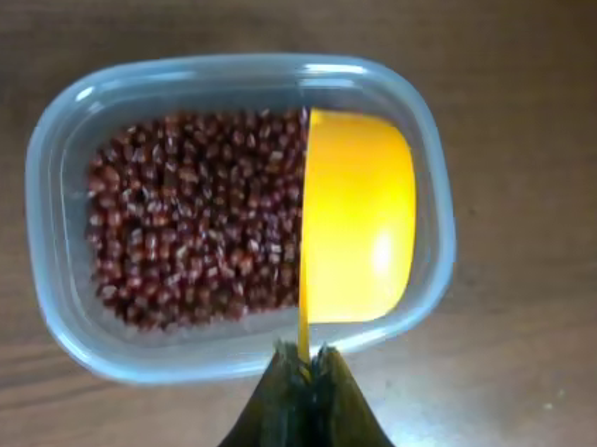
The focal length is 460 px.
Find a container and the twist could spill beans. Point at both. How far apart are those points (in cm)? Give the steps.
Container: pixel (51, 186), depth ≈ 15.6 cm
Twist could spill beans: pixel (198, 215), depth ≈ 19.3 cm
Gap in the image plane ≈ 4.2 cm
Depth gap = 19.3 - 15.6 = 3.7 cm
Straight-line distance = √(gap in the image plane² + depth gap²) = √(4.2² + 3.7²) = 5.6 cm
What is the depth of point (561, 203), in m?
0.303
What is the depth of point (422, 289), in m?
0.190
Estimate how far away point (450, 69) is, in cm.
29.2
